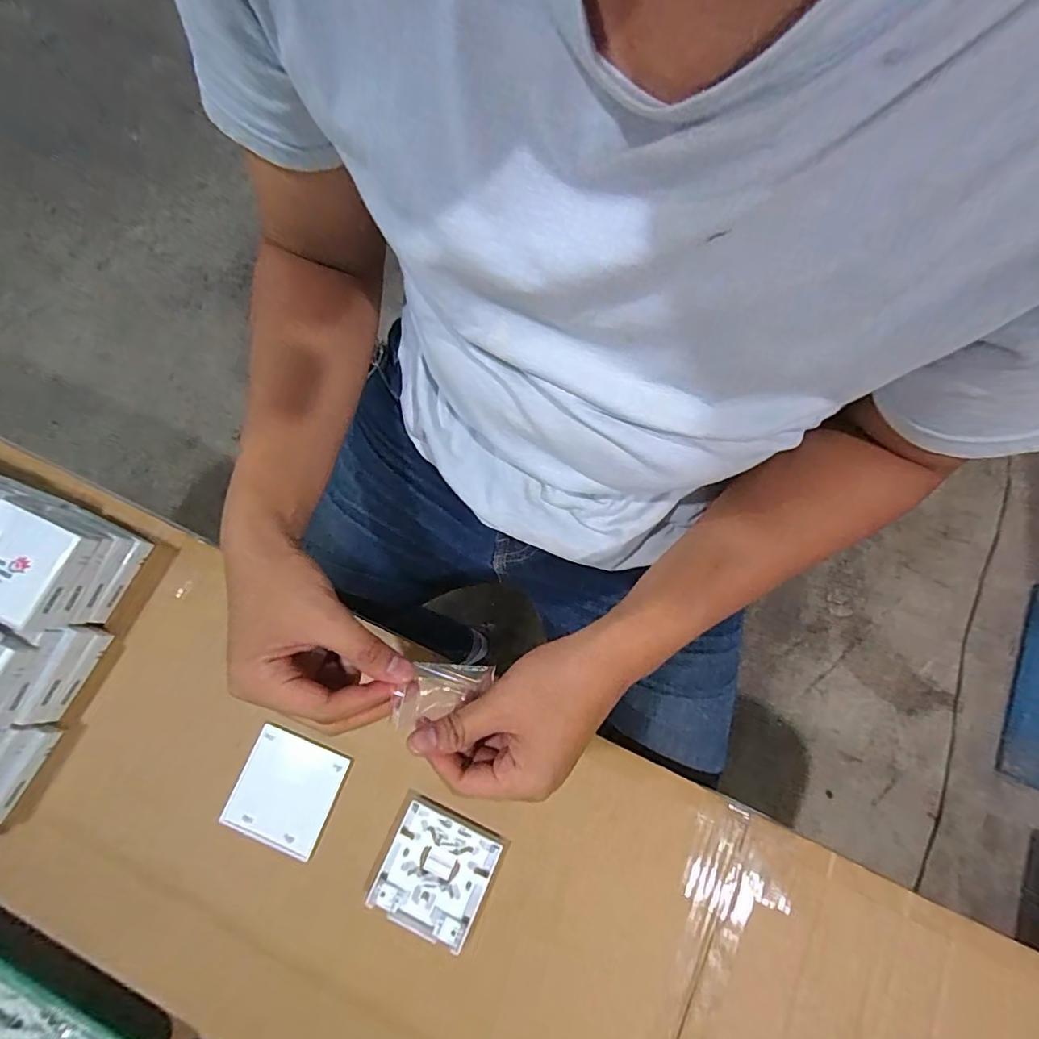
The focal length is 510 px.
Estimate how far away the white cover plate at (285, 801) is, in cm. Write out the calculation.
Edge pixels: (308, 739), (262, 843)
Real size ≈ 10.1 cm
Size in pixels = √((308 - 262)² + (843 - 739)²) = 114 px
Depth = focal length · real size / size in pixels = 510 · 10.1 / 114 = 45.2 cm
